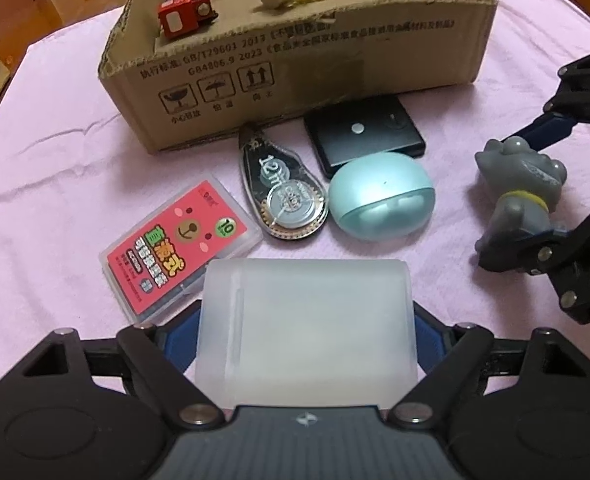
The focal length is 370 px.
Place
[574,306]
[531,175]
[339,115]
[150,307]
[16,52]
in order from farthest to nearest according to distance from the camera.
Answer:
[16,52] → [339,115] → [150,307] → [531,175] → [574,306]

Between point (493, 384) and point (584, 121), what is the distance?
0.149 metres

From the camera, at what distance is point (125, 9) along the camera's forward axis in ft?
0.700

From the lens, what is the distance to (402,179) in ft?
0.608

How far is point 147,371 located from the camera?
2.92 inches

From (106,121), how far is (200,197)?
13.1 centimetres

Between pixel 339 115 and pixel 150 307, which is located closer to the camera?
pixel 150 307

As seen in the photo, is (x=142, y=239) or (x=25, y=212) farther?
(x=25, y=212)

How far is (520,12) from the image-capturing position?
0.918 feet

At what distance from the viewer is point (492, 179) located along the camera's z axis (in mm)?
173

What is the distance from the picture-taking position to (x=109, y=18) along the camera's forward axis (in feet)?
1.119

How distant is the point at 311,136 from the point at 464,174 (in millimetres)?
100

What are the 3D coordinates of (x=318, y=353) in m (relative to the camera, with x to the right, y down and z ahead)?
(0.008, 0.038, 0.118)

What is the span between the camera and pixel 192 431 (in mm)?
58

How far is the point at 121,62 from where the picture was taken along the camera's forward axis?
0.192m

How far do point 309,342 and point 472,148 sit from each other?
17.5cm

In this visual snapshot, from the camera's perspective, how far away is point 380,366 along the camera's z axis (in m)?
0.114

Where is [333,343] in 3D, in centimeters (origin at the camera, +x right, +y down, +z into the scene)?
(1.3, 3.5, 11.9)

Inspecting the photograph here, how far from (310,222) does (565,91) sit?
166 millimetres

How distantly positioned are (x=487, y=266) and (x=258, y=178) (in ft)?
0.452

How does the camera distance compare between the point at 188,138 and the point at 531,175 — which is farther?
the point at 188,138

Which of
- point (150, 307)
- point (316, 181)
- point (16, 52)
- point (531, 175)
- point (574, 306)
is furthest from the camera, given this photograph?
point (16, 52)

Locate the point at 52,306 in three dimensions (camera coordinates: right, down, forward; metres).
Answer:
(-0.156, 0.045, 0.194)
